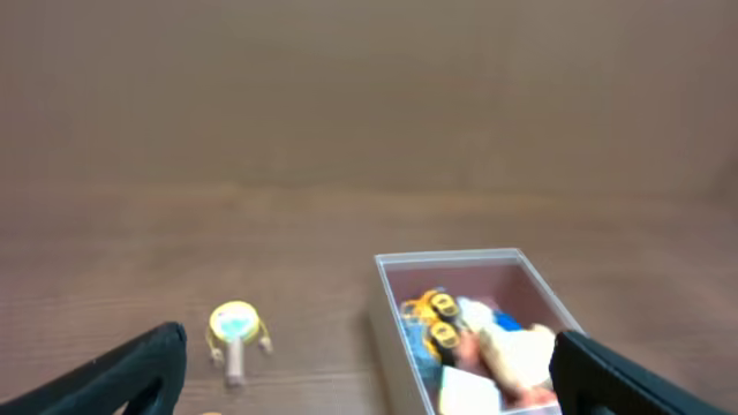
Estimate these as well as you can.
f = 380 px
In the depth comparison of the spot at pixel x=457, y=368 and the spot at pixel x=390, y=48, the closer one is the spot at pixel x=457, y=368.
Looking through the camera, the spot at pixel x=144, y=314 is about 42.5 cm away.
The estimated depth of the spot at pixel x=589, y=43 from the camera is 62.9 cm.
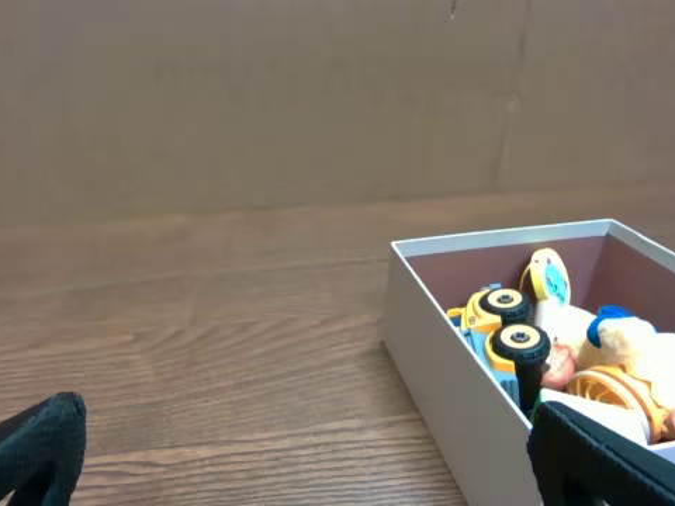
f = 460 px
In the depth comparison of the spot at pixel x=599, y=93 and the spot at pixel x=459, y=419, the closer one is the spot at pixel x=459, y=419.
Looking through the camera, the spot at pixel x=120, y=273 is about 46.4 cm away.
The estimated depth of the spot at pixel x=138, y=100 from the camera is 52.1 cm.
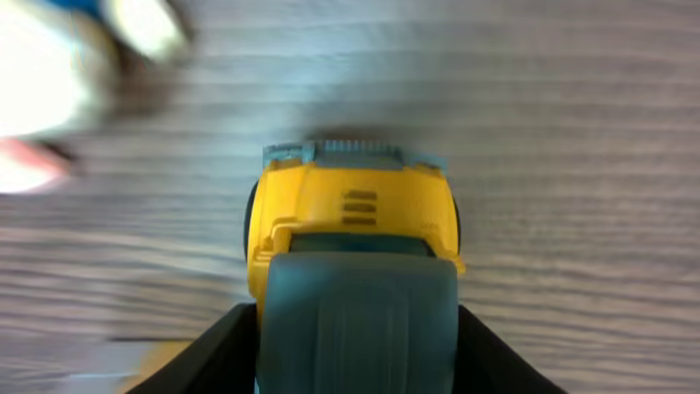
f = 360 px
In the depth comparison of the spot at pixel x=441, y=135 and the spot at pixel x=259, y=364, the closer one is the spot at pixel x=259, y=364.
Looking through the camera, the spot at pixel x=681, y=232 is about 17.0 cm away.
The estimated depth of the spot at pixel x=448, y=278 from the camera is 7.5 cm.
